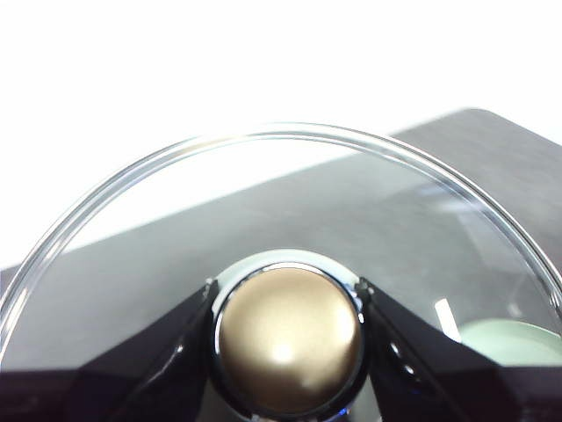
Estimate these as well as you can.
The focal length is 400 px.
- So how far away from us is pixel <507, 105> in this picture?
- 41.5 in.
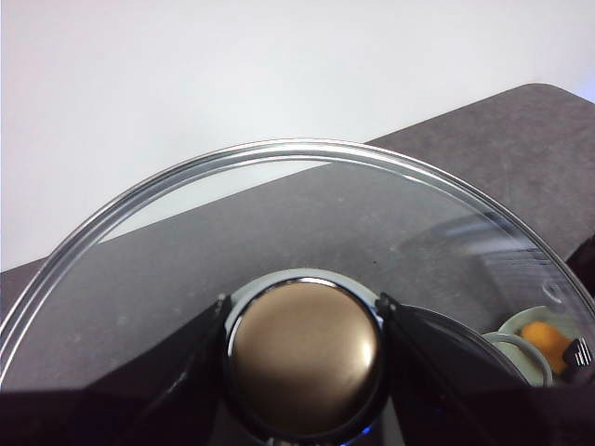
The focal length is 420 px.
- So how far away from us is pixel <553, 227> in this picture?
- 25.7 in.
